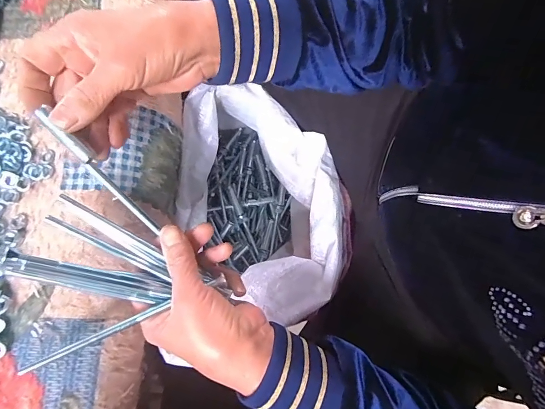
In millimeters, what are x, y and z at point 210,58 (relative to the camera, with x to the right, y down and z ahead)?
(-45, -107, 253)

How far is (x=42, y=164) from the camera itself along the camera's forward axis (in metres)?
0.302

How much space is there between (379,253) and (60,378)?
0.307 metres

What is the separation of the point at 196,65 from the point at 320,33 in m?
0.096

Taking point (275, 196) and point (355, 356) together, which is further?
point (275, 196)

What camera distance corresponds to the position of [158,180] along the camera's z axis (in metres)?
0.323

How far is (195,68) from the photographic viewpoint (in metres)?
0.252

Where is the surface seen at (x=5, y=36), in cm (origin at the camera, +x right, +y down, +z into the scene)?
(-26.2, -16.5, 34.0)

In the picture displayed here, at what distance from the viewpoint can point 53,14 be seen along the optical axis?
13.58 inches

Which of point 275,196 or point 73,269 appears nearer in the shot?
point 73,269

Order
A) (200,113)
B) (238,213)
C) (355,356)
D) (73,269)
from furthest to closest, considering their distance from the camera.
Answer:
(238,213)
(200,113)
(355,356)
(73,269)

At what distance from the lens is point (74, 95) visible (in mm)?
220

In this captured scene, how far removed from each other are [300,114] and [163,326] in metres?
0.302

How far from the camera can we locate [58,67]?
237mm

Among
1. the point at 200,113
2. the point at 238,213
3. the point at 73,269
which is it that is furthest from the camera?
the point at 238,213

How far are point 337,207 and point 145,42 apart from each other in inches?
10.41

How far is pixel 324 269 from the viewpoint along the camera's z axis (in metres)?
0.377

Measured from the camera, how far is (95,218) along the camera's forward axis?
25.3 cm

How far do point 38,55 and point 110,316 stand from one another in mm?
194

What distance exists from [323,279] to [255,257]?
184mm

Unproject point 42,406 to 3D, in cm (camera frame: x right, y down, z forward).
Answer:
(-16.7, 14.6, 25.0)

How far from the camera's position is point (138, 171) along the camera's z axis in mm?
309

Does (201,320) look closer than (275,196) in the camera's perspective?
Yes
